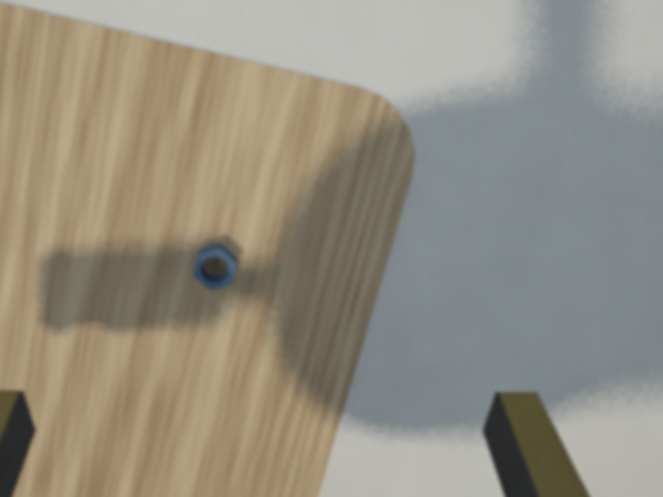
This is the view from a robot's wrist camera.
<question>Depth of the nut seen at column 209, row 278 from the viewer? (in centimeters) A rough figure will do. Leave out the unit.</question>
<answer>15</answer>
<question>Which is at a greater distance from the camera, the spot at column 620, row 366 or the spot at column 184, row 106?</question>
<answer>spot at column 620, row 366</answer>
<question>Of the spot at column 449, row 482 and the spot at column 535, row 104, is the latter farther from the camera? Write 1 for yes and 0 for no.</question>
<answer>0</answer>
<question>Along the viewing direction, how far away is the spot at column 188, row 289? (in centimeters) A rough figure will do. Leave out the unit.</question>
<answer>16</answer>
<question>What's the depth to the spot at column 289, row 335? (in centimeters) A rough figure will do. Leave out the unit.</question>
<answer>16</answer>
